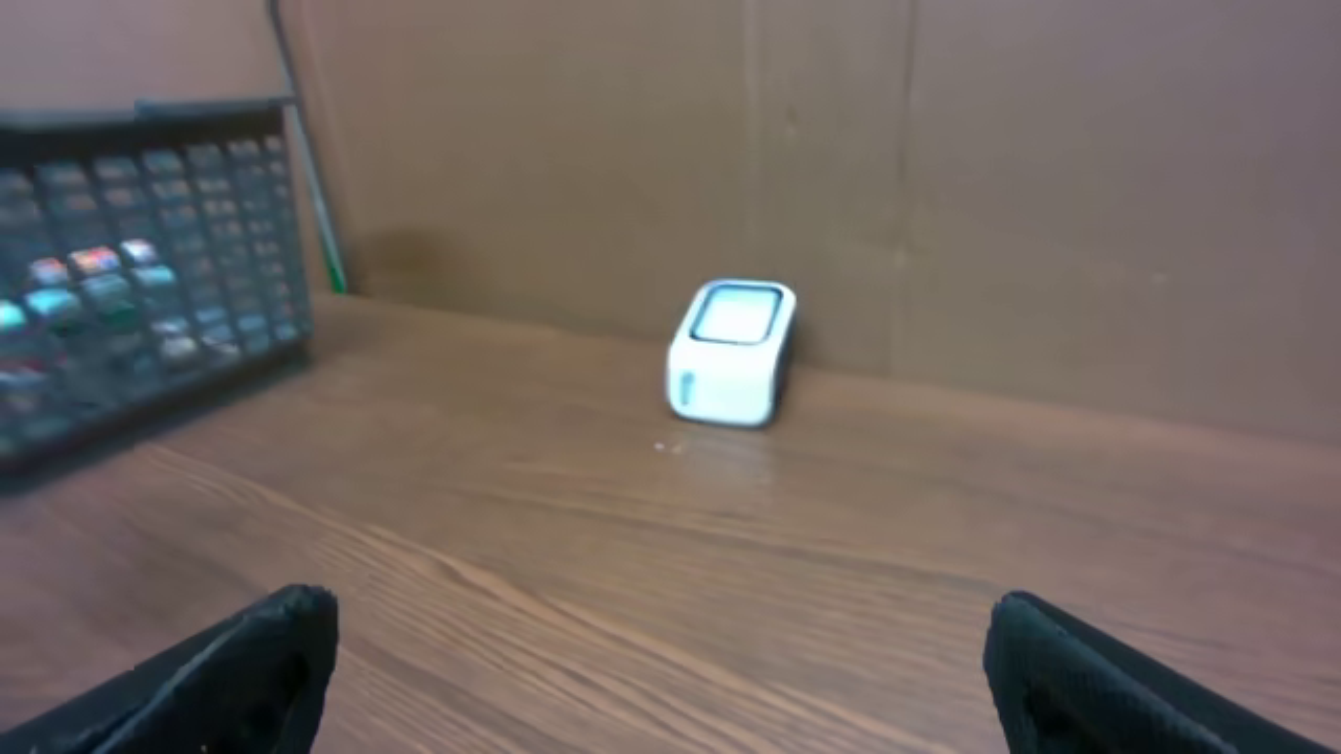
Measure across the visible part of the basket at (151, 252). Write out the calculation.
Physical size ≈ 24.8 cm
Edge pixels: (135, 112), (156, 402)
Size in the image = sqrt((156 - 135)^2 + (402 - 112)^2) = 291 px
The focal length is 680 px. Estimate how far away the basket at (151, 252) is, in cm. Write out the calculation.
Distance = focal length * physical size / size in the image = 680 * 24.8 / 291 = 58.0 cm
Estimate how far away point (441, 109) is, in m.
0.822
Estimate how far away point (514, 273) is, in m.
0.857
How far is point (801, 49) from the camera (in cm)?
58.0
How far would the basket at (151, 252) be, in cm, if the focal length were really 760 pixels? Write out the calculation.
Distance = focal length * physical size / size in the image = 760 * 24.8 / 291 = 64.8 cm
